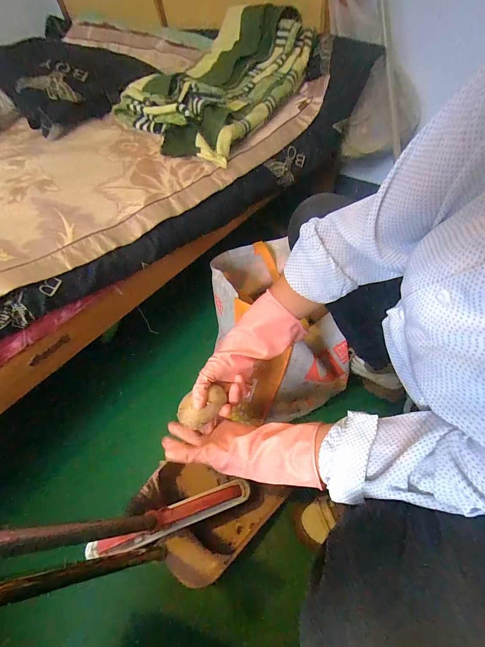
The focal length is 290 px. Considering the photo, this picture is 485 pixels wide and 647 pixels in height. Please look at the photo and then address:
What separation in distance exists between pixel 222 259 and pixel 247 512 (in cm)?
62.8

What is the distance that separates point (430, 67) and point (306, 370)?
83.1 cm

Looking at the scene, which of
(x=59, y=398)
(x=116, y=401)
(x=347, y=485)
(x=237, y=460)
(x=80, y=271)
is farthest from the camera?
(x=116, y=401)

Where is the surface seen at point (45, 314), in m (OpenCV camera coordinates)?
(-0.340, -0.016, 0.510)

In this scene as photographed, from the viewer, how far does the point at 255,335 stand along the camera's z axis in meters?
0.462

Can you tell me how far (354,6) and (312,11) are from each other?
110mm

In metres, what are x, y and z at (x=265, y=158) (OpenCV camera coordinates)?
(0.059, -0.415, 0.732)

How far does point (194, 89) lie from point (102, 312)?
1.803 ft

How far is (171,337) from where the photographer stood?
0.871 metres

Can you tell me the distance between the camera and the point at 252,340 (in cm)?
46.6

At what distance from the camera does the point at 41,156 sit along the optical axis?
2.377ft

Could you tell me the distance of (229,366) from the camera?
1.551 ft

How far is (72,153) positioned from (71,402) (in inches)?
24.85

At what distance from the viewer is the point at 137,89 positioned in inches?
28.61

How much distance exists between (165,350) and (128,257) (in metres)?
0.373

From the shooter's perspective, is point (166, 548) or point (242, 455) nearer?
point (242, 455)

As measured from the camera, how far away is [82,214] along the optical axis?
0.582 meters

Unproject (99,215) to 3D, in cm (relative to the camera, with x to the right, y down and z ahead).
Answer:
(-28.2, -21.3, 58.0)

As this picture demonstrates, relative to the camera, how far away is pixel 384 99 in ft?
2.521

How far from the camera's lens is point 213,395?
462 mm

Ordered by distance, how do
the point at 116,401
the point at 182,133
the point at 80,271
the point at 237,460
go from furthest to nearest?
the point at 116,401 → the point at 182,133 → the point at 80,271 → the point at 237,460

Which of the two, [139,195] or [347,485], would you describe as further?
[139,195]

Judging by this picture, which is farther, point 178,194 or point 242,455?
point 178,194
